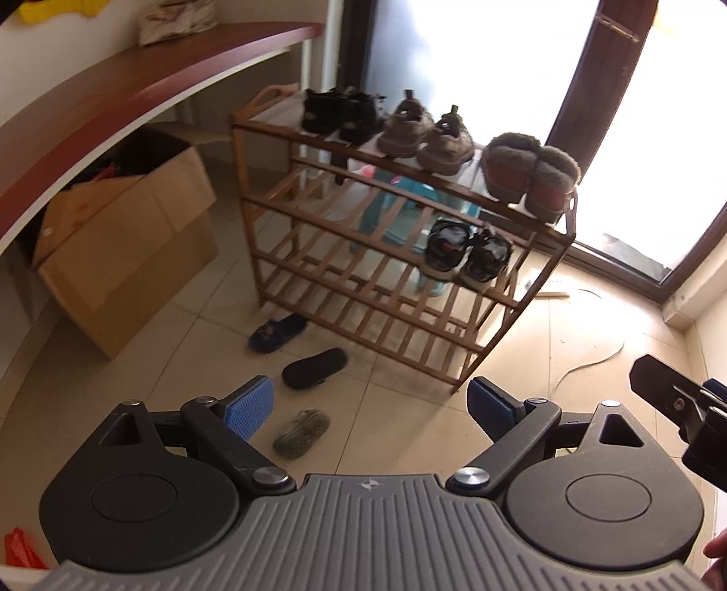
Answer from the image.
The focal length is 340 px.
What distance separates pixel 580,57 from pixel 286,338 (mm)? 1441 mm.
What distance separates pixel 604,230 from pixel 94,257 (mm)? 1989 mm.
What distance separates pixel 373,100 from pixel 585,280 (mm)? 1412 mm.
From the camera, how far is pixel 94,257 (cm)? 67.1 cm.
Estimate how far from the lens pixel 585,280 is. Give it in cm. 145.7 cm.
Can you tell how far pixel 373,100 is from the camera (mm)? 560 mm.
